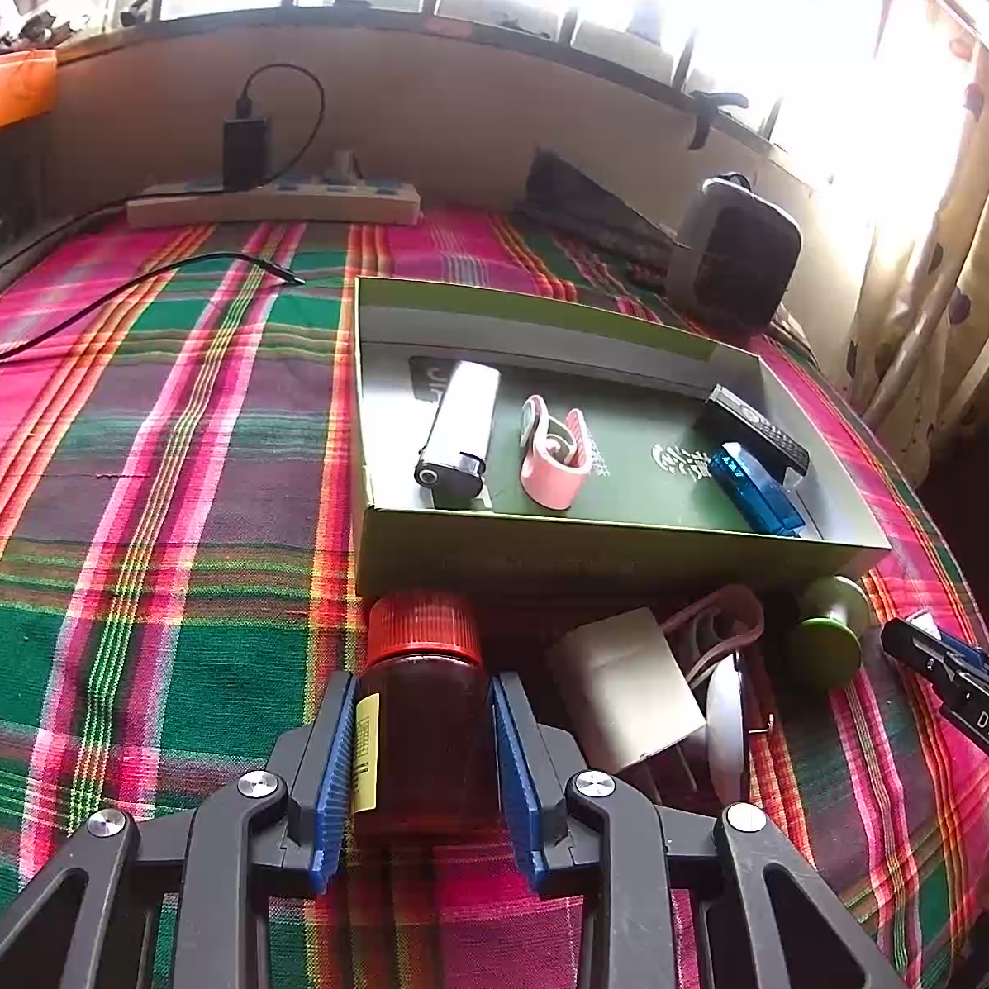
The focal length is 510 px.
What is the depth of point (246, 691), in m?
0.124
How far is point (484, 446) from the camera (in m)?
0.175
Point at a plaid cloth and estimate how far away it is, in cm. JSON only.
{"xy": [73, 589], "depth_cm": 13.1}
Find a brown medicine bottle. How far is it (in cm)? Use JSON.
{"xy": [422, 776], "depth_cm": 9.6}
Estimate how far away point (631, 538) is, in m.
0.131
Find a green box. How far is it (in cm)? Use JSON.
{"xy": [643, 482], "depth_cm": 19.8}
